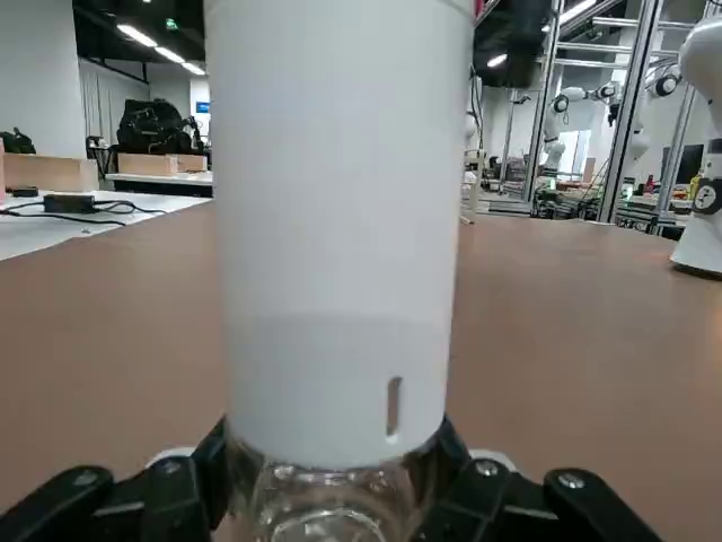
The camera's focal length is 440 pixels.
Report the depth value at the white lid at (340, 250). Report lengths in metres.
~0.084 m
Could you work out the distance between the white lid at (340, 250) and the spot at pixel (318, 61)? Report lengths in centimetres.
~3.4 cm
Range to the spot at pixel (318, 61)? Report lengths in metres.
~0.076 m
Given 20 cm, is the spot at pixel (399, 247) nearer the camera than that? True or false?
true
